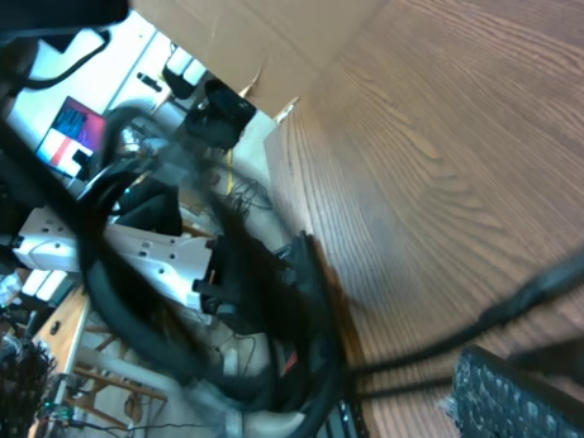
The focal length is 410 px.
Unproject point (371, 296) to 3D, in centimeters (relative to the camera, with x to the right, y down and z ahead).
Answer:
(8.7, 8.6, 46.7)

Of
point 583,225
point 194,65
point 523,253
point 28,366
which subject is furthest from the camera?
point 194,65

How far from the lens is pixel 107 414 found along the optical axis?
8.305 ft

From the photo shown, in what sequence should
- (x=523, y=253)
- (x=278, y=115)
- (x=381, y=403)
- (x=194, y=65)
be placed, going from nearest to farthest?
(x=523, y=253)
(x=381, y=403)
(x=278, y=115)
(x=194, y=65)

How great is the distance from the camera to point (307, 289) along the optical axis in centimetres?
50.9

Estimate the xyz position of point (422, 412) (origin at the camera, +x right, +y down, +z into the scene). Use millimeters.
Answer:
(110, 164, 361)

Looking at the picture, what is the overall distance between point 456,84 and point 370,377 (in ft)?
1.224

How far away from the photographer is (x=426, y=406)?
0.361m

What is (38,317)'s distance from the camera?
6.331 feet

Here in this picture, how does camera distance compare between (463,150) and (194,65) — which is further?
(194,65)

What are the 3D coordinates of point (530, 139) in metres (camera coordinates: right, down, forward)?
(0.229, -0.077, 0.416)

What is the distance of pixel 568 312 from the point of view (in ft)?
1.045

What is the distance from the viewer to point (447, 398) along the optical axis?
0.351 m

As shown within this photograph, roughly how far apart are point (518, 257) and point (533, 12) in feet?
1.038

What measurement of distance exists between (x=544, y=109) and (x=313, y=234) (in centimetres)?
31.5

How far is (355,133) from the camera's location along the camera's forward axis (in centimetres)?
65.8

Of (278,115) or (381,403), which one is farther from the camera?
(278,115)

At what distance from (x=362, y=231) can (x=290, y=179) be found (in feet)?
0.821

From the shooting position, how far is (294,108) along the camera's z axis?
0.898 m

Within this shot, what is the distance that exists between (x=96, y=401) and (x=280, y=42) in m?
2.672

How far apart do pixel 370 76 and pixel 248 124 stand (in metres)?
2.976

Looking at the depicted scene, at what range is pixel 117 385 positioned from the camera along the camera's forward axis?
2.557 m

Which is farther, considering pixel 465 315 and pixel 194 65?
pixel 194 65
